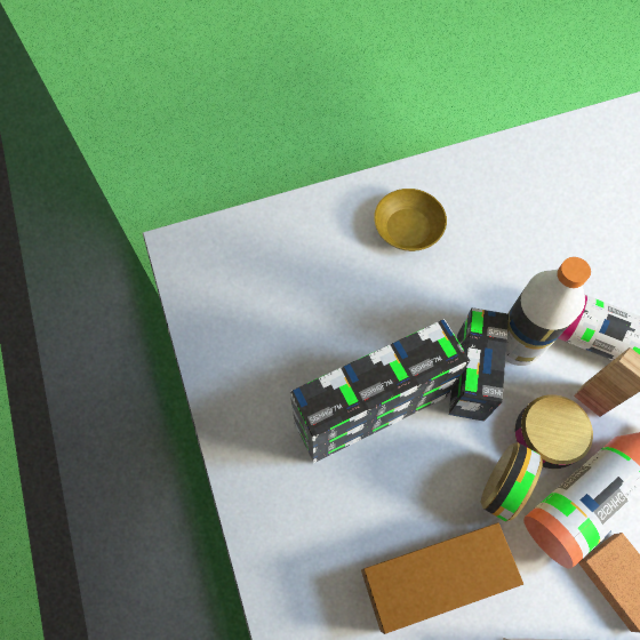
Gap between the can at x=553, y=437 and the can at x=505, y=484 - 0.006 m
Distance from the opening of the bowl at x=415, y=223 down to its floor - 0.022 m
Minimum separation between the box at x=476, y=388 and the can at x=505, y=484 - 0.042 m
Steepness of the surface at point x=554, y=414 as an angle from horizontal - 0°
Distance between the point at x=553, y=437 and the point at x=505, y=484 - 0.109 m
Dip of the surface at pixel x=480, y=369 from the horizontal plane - 0°
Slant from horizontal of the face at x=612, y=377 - 90°
